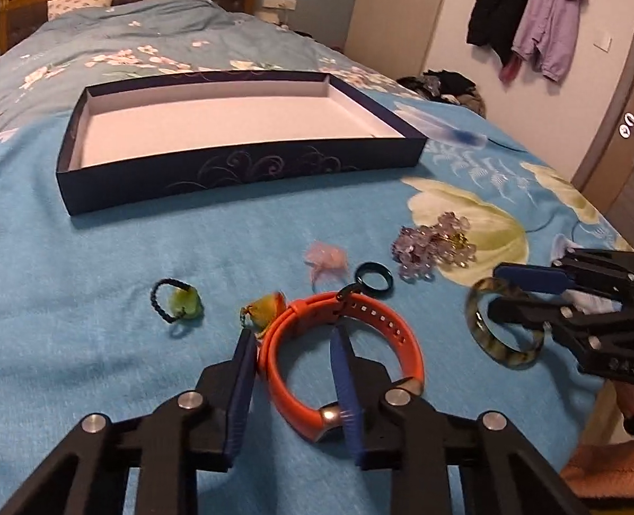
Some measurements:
> how far between the spot at (x=313, y=149) and the spot at (x=185, y=397)
[centimetres] Reply in plain English.
The actual distance between the spot at (x=313, y=149) and the spot at (x=185, y=397) is close to 19.2 cm.
> Determine whether the spot at (x=201, y=131) is positioned farther from the camera than the spot at (x=351, y=19). Write 1 for yes and 0 for no.
0
> Tell me how far into the scene the spot at (x=236, y=10) sits, measured from the camera. [centimetres] Reply in plain English.
Looking through the camera, the spot at (x=236, y=10) is about 169.0 cm away.
> From where the camera is, is the spot at (x=434, y=419) the more distant one compared to the spot at (x=96, y=319)? Write 1 for yes and 0 for no.
0
> For this image, determine the depth of the spot at (x=185, y=397). [centimetres] Reply in plain English.
The spot at (x=185, y=397) has a depth from the camera of 7.3 cm.
